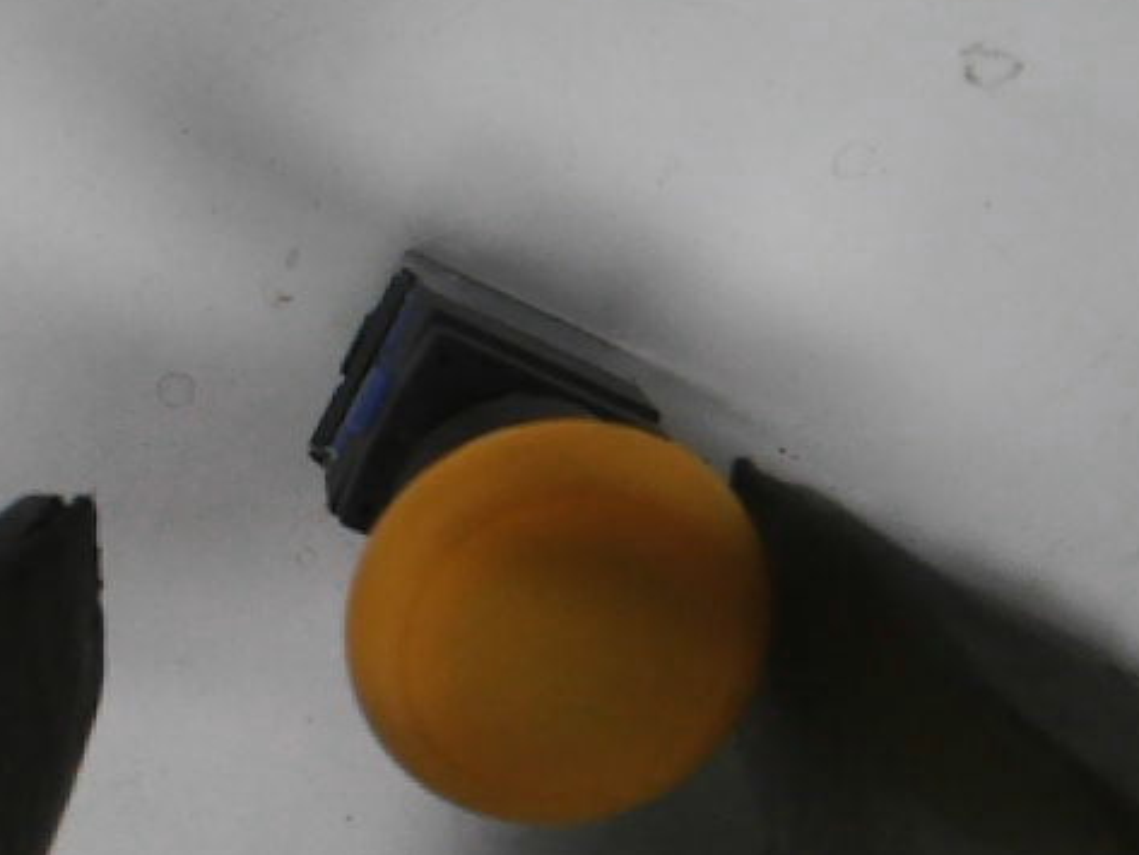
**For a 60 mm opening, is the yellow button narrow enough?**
Yep.

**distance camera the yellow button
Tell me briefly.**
The camera sees the yellow button at a depth of 104 mm.

